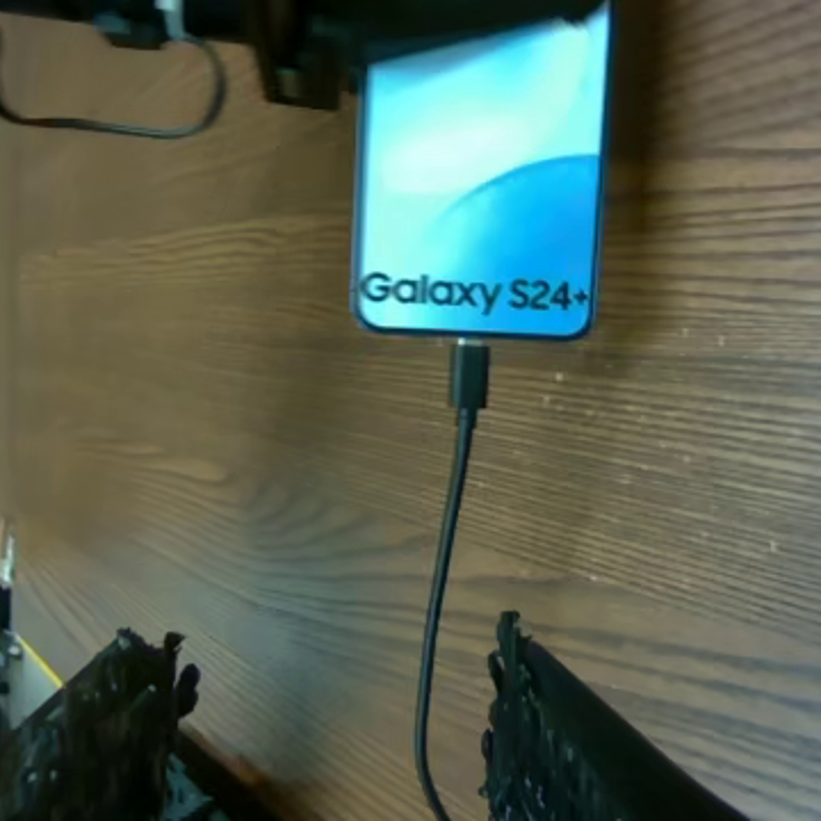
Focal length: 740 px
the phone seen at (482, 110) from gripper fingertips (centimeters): 18.0
